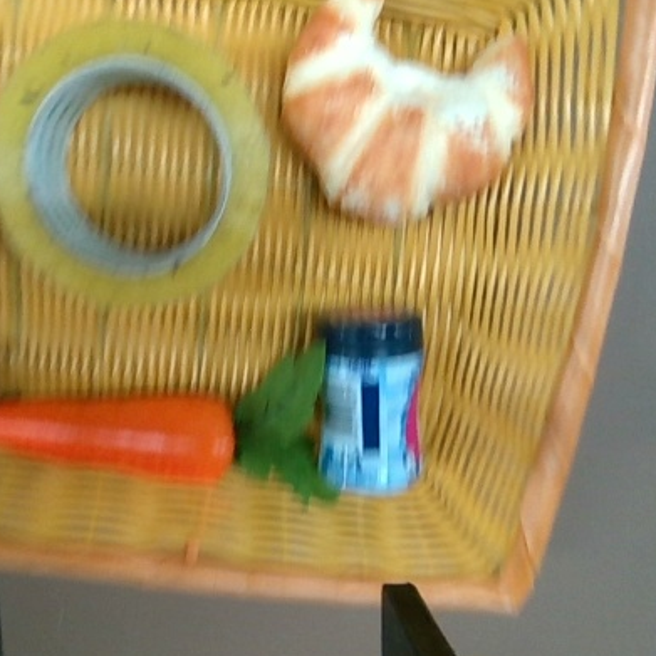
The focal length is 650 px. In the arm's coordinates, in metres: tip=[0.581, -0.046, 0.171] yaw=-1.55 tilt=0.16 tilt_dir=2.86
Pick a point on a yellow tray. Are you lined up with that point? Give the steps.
Yellow tray: pixel (509, 270)
Where the gripper would land: (223, 395)
Error right in the picture: about 0.129 m
Error up in the picture: about 0.060 m
Picture right, in the arm's axes = (cos(yaw), sin(yaw)) = (cos(-1.55), sin(-1.55)) = (0.021, -1.000)
Picture up, in the arm's axes = (-sin(yaw), cos(yaw)) = (1.000, 0.021)
Move = error right * picture right + error up * picture up = 0.129 * (0.021, -1.000) + 0.060 * (1.000, 0.021) = (0.063, -0.128) m
New position = tip + move = (0.581, -0.046) + (0.063, -0.128) = (0.644, -0.174) m
Length of the move = sqrt(0.063^2 + (-0.128)^2) = 0.143 m
Lined up (within 0.02 m)? 0.143 >= 0.02, so no
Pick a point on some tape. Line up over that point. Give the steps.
Tape: pixel (91, 61)
Where the gripper would land: (223, 395)
Error right in the picture: about -0.046 m
Error up in the picture: about 0.146 m
Picture right, in the arm's axes = (cos(yaw), sin(yaw)) = (cos(-1.55), sin(-1.55)) = (0.021, -1.000)
Picture up, in the arm's axes = (-sin(yaw), cos(yaw)) = (1.000, 0.021)
Move = error right * picture right + error up * picture up = -0.046 * (0.021, -1.000) + 0.146 * (1.000, 0.021) = (0.145, 0.049) m
New position = tip + move = (0.581, -0.046) + (0.145, 0.049) = (0.726, 0.003) m
Length of the move = sqrt(0.145^2 + 0.049^2) = 0.153 m
Already lined up (within 0.02 m)? 0.153 >= 0.02, so no
